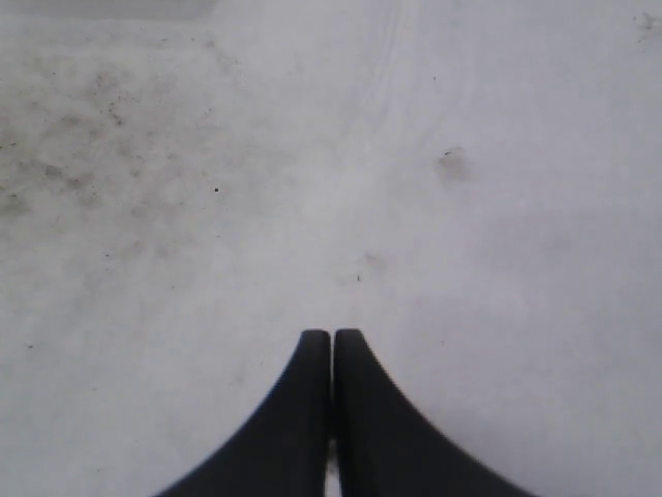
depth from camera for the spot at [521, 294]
It's roughly 19.6 centimeters from the lens.
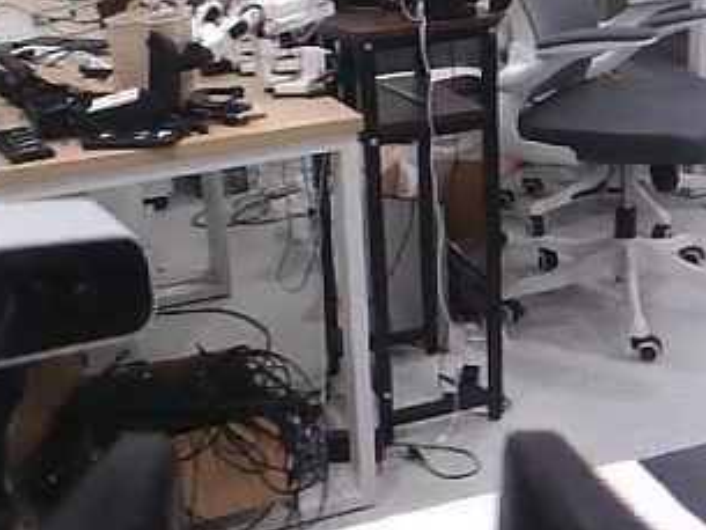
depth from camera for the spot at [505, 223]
It's roughly 331.8 centimeters from the lens.
